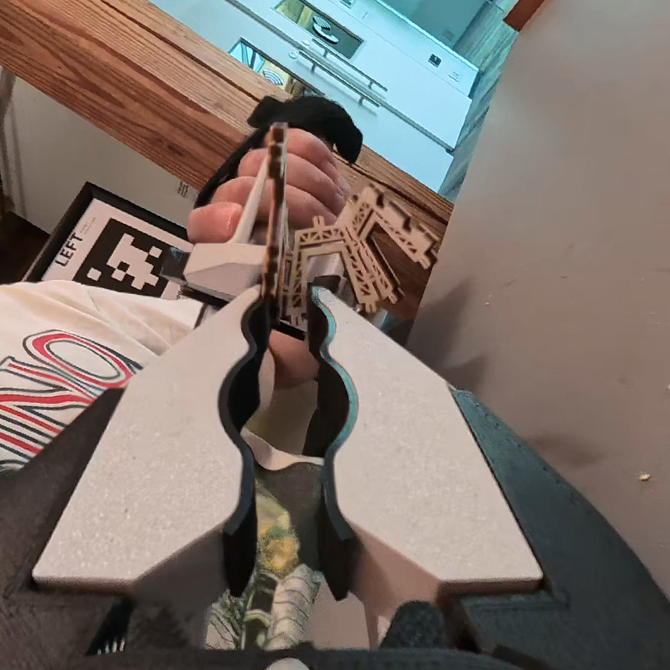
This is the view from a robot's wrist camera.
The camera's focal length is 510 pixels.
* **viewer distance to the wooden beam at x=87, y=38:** 778 mm
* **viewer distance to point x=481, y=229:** 351 mm
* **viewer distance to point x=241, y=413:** 103 mm
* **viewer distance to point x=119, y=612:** 58 mm
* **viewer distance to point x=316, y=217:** 223 mm
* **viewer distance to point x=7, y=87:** 3169 mm
